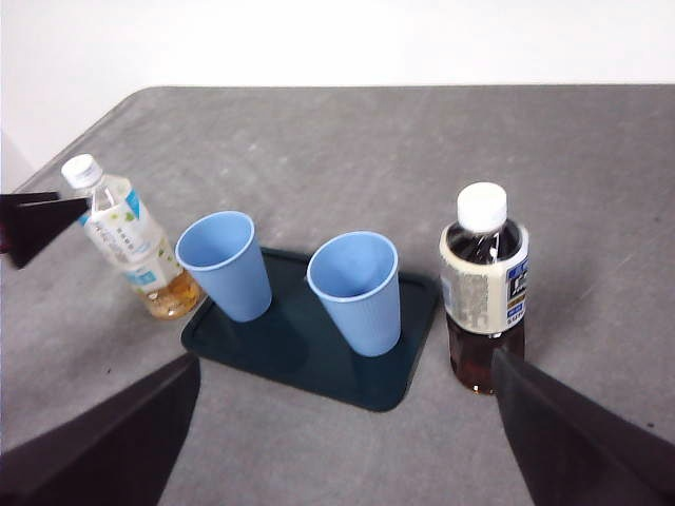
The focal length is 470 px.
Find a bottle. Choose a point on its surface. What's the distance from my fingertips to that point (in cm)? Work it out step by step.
Where the fingertips would meet: pixel (349, 365), depth ~ 12.3 cm
Bottle: pixel (483, 247), depth ~ 31.4 cm
Ahead = object depth - fingertip depth = 31.4 - 12.3 = 19.1 cm
Right of the fingertips ~ 9.0 cm
Down from the fingertips ~ -3.3 cm
Distance = sqrt(ahead**2 + right**2 + down**2) = sqrt(19.1**2 + 9.0**2 + (-3.3)**2) = 21.4 cm
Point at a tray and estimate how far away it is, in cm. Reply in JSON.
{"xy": [293, 347], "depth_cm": 49.8}
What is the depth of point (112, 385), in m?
0.516
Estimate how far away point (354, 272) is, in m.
0.471
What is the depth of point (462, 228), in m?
0.323
